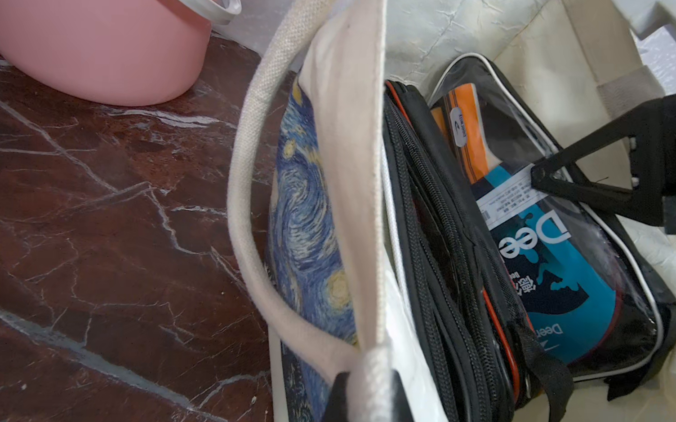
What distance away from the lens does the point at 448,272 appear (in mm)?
167

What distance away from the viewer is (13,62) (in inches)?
10.92

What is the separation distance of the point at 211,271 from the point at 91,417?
0.11 m

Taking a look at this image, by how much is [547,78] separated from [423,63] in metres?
0.10

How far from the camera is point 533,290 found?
209 millimetres

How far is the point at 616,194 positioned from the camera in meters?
0.17

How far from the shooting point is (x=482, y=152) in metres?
0.24

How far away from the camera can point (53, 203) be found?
25.1 centimetres

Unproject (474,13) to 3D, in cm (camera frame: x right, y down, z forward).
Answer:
(10.9, -14.6, 23.1)

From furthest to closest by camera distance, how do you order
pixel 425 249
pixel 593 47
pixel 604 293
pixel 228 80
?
1. pixel 228 80
2. pixel 593 47
3. pixel 604 293
4. pixel 425 249

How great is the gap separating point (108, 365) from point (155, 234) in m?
0.10

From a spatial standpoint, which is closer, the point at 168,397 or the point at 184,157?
the point at 168,397

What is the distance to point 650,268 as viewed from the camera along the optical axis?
17.2 cm

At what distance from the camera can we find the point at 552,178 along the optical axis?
19.8cm

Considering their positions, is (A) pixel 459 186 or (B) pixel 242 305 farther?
(B) pixel 242 305

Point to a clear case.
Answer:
[558,276]

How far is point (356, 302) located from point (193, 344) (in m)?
0.20

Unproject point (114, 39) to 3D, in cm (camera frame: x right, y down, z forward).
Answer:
(-17.2, -12.4, 25.4)
